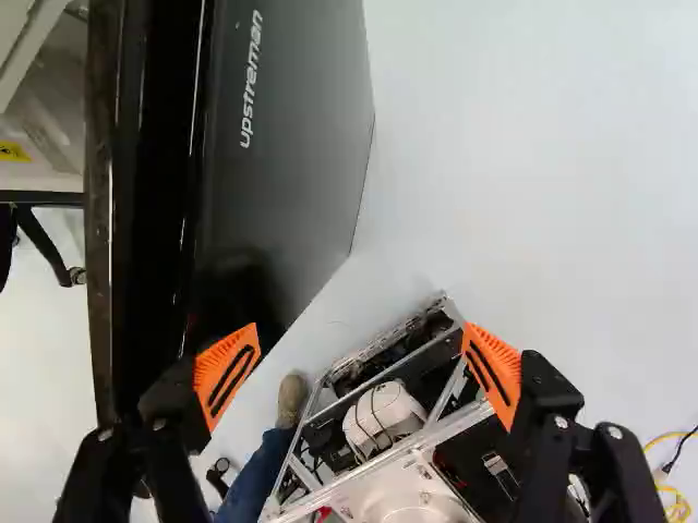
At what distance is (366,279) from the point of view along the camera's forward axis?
0.93m

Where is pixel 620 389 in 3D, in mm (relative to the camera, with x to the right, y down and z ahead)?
(965, 430, 938)

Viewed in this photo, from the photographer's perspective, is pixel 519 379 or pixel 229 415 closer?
pixel 519 379

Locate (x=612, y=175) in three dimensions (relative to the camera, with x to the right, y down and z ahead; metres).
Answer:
(0.792, -0.304, 0.796)

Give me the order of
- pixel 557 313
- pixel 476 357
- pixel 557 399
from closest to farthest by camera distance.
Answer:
pixel 557 399 → pixel 476 357 → pixel 557 313

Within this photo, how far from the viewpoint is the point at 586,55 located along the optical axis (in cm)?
73.1

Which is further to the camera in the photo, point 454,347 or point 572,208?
point 572,208

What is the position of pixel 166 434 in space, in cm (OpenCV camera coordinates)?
(-7.5, 6.3, 10.0)

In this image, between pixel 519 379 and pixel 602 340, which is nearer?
pixel 519 379

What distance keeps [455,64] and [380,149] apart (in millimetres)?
324

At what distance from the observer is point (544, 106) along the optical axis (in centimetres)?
77.3

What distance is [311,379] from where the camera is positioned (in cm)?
104.7

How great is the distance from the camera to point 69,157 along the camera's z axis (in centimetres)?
32.7

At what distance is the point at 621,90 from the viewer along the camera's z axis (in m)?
0.74

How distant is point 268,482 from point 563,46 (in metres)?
1.51

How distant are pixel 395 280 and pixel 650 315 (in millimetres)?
890

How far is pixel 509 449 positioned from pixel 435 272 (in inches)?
22.18

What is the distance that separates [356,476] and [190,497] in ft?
1.46

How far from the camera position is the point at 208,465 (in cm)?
120.6

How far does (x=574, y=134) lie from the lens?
782mm

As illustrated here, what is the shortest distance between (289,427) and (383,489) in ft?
2.17

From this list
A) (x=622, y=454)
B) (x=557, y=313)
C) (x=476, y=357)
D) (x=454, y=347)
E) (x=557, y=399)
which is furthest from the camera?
(x=557, y=313)

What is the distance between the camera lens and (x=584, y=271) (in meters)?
0.87
